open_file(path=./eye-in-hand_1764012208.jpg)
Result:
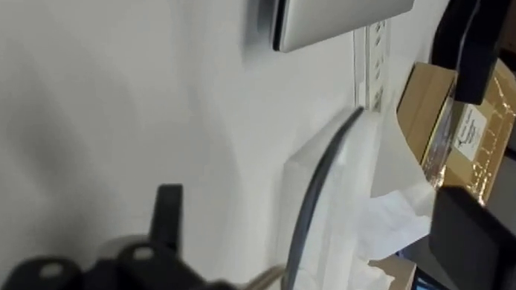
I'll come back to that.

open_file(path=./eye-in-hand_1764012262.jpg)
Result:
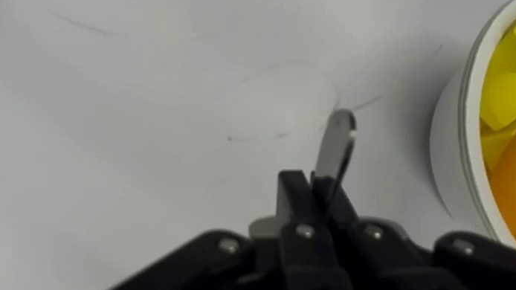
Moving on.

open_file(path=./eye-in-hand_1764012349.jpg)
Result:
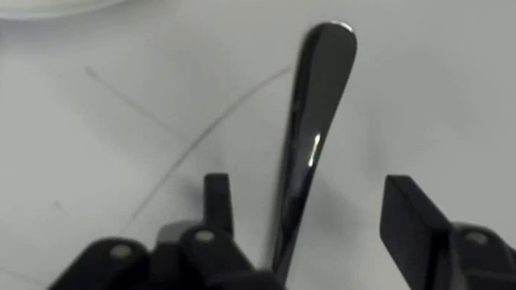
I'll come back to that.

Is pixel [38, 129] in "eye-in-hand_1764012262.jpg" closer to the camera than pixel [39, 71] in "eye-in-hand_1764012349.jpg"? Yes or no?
no
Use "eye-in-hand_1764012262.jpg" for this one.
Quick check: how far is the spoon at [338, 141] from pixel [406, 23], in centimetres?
approx. 16.3 centimetres
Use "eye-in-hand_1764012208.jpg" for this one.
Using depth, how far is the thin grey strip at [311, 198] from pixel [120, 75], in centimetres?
approx. 18.2 centimetres
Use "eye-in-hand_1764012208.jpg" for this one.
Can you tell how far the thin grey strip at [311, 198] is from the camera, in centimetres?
approx. 32.7 centimetres
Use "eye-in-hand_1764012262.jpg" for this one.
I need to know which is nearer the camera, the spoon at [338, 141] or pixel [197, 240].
pixel [197, 240]
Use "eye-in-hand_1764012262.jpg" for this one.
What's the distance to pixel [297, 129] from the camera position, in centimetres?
approx. 27.1 centimetres
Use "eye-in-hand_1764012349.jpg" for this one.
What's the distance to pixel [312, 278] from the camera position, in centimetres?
approx. 19.6 centimetres
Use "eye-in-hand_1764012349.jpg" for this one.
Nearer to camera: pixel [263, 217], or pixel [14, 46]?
pixel [14, 46]
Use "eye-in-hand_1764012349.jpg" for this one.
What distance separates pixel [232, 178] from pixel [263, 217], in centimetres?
approx. 1.8 centimetres
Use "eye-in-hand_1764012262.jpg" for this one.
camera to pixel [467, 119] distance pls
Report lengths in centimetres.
approx. 23.6 centimetres
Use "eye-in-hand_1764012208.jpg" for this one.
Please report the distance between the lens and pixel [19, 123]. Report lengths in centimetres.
approx. 13.7 centimetres
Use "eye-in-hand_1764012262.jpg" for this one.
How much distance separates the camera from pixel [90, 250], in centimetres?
approx. 22.3 centimetres
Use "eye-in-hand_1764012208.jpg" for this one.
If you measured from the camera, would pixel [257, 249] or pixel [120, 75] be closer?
pixel [120, 75]
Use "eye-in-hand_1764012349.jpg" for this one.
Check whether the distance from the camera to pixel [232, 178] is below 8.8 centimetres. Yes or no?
no
